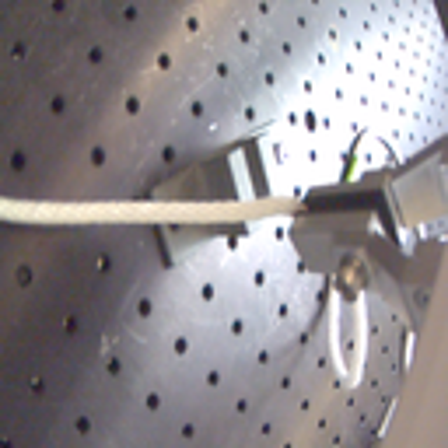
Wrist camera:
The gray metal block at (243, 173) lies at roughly 0.157 m from the camera.
